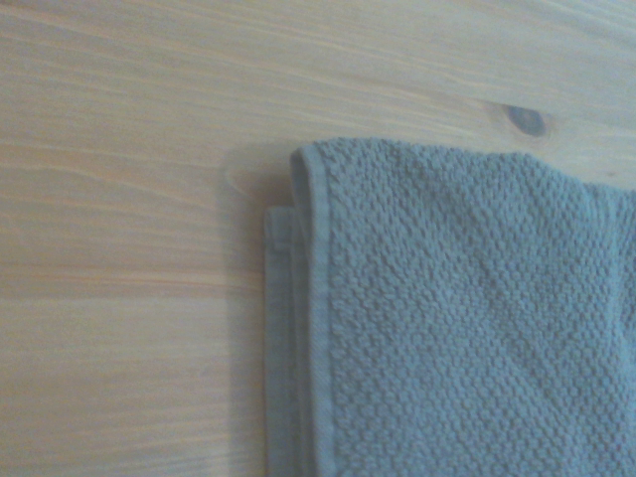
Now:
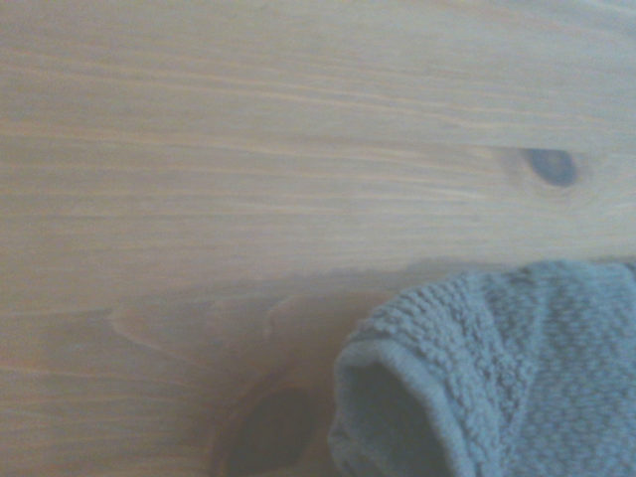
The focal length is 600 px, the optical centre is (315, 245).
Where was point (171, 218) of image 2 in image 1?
[257, 117]
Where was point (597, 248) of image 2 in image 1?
hidden
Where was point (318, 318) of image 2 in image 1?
hidden
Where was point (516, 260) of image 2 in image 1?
hidden
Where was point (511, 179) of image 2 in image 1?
[495, 125]
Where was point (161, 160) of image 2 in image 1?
[251, 78]
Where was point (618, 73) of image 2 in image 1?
[578, 59]
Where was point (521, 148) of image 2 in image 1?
[502, 104]
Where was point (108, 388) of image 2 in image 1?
[216, 223]
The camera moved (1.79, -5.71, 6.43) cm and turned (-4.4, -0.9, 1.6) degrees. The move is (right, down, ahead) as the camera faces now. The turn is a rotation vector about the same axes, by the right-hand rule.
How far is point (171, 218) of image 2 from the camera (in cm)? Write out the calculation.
Same point in image 1: (257, 117)
Lens distortion: small
Without the rotation = (257, 117) rotated by (4.4, 0.9, -1.6) degrees = (261, 70)
Disparity in y = 70 - 218 = -148 px
Pixels from centre = 70 - 245 = -175 px
Depth = (focal length · move down - pixels from centre · move ahead) / disparity = (600 · (-5.71) - (-175) · 6.43) / (-148) = (-3426 - (-1125.25)) / (-148) = -2300.75 / (-148) = 15.5 cm
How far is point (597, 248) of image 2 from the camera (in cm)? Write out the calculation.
Same point in image 1: hidden, so can't triangulate
Depth by eye ≈ 23.0 cm
